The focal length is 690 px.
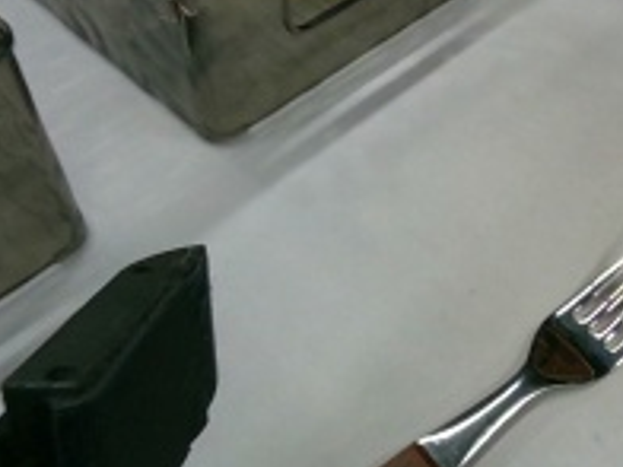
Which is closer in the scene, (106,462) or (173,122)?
(106,462)

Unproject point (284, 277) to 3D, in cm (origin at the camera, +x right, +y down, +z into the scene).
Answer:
(-0.8, 1.4, 21.8)

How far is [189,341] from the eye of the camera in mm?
90

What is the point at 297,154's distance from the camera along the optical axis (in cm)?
24.9

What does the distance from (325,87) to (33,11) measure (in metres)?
0.13

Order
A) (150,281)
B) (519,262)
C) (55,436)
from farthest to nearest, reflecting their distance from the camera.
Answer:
(519,262)
(150,281)
(55,436)

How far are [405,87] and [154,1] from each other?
0.325 feet

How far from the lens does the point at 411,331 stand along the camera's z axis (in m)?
0.20

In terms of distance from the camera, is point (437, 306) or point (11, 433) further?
point (437, 306)

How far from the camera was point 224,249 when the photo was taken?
22.5cm

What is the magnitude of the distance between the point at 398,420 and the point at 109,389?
0.13 m

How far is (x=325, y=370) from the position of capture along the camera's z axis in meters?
0.20

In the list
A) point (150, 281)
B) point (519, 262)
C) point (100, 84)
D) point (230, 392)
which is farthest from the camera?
point (100, 84)

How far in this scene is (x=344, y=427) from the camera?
189mm

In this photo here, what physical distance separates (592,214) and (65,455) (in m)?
0.20

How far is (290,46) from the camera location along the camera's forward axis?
0.24m

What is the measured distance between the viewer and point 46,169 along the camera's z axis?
7.77 inches

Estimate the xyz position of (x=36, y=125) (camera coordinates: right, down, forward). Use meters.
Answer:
(-0.070, -0.028, 0.187)

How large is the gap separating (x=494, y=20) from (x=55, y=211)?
19.4 centimetres

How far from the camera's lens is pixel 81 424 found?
0.221ft

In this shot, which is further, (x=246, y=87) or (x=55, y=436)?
(x=246, y=87)

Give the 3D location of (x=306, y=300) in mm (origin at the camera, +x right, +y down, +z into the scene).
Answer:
(-1, 20, 213)

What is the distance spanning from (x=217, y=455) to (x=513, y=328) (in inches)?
3.64
